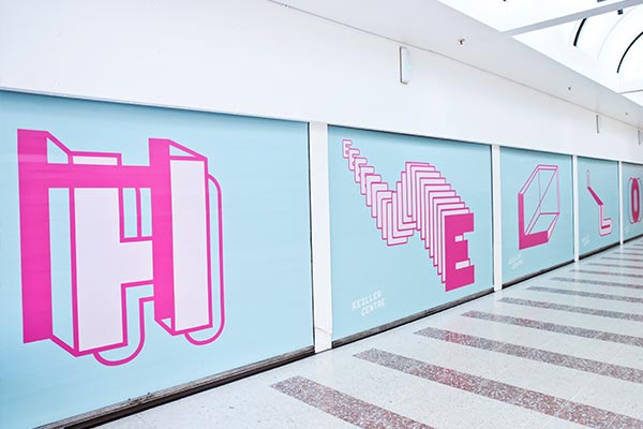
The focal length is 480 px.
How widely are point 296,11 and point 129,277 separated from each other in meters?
2.52

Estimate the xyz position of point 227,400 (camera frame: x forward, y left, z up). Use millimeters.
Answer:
(3277, 642, -1273)

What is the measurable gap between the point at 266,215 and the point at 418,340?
1931 mm

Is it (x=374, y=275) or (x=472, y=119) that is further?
(x=472, y=119)

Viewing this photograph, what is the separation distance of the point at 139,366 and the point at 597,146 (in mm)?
10095

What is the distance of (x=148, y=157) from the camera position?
322cm

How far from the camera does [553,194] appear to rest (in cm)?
845

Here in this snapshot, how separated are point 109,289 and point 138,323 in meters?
0.31

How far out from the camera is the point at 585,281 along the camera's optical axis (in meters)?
7.08

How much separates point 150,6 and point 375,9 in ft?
6.42

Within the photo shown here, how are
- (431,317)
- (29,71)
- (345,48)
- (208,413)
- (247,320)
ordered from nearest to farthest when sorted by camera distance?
(29,71)
(208,413)
(247,320)
(345,48)
(431,317)

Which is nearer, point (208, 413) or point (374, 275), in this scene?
point (208, 413)

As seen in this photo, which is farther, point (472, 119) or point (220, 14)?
point (472, 119)

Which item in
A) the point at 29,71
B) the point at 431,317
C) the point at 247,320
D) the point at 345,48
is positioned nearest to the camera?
the point at 29,71

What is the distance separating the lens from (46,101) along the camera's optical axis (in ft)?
9.14

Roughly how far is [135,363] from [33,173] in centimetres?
135

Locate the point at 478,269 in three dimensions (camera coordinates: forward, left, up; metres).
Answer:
(6.44, -2.11, -0.74)

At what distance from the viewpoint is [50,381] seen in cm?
280

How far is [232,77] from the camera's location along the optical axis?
11.6 ft

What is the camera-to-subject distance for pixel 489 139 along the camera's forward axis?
6.51 metres

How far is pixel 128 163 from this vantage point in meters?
3.12

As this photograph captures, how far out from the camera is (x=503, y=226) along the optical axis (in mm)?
6984

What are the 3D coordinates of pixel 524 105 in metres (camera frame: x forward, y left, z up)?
(7.41, -3.14, 1.68)
